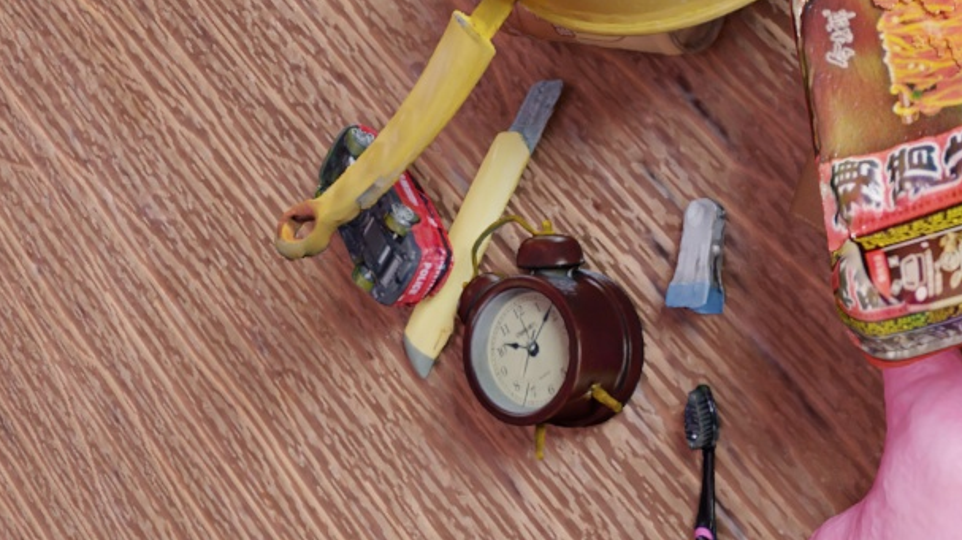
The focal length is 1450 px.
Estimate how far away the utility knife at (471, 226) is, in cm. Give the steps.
Edges: (550, 78), (415, 372)
Physical size across the line of sight ≈ 17.5 cm
Apparent size = √((550 − 415)² + (372 − 78)²) = 324 px
Depth = focal length × physical size / apparent size = 1450 × 17.5 / 324 = 78.3 cm
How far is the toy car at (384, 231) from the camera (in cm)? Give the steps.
Edges: (345, 126), (417, 304)
Physical size across the line of sight ≈ 10.6 cm
Apparent size = √((417 − 345)² + (304 − 126)²) = 192 px
Depth = focal length × physical size / apparent size = 1450 × 10.6 / 192 = 80.1 cm
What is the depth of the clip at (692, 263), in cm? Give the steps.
Edges: (713, 200), (692, 311)
Physical size across the line of sight ≈ 5.5 cm
Apparent size = √((713 − 692)² + (311 − 200)²) = 113 px
Depth = focal length × physical size / apparent size = 1450 × 5.5 / 113 = 70.6 cm
